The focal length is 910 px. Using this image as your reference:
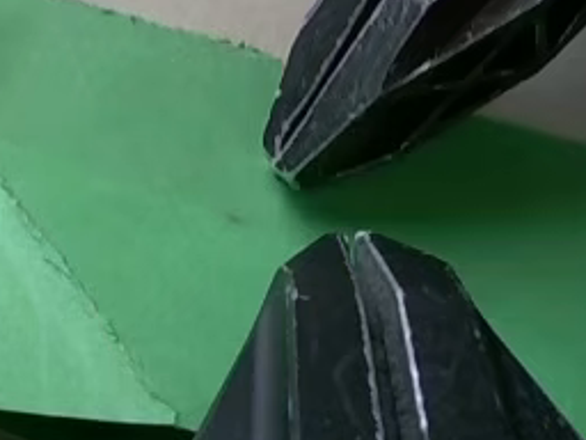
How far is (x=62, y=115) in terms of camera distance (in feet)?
0.405

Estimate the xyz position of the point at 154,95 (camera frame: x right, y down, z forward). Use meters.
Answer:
(-0.020, -0.018, 0.127)

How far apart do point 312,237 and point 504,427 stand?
0.176ft

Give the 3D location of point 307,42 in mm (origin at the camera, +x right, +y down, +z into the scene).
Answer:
(2, -23, 119)

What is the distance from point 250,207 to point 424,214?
0.023m

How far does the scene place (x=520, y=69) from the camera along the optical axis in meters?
0.120

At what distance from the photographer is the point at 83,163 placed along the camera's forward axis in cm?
12.0

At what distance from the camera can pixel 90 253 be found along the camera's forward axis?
11.0 cm

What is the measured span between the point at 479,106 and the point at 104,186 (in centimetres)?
5.2

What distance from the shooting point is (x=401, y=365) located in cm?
6.8

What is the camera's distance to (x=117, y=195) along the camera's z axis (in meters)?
0.119

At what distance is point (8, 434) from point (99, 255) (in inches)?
0.97

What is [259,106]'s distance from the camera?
0.416 ft

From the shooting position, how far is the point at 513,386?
0.070 m

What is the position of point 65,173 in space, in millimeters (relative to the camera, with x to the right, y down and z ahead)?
(-30, -6, 118)

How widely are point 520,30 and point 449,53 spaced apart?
1.0 cm

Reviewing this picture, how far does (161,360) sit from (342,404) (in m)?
0.038

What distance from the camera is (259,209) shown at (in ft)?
0.381
